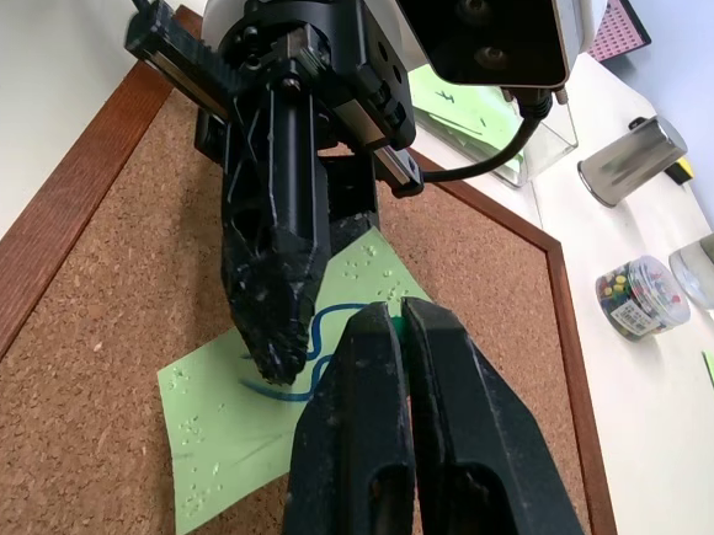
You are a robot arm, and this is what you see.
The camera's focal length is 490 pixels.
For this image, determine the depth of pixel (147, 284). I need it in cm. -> 16.7 centimetres
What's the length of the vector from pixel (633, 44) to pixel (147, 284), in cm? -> 85.5 centimetres
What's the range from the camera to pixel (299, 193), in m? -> 0.119 metres
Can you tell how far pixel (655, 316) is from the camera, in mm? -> 341 millimetres
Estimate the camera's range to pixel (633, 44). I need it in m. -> 0.760 metres
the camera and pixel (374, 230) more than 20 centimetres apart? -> no
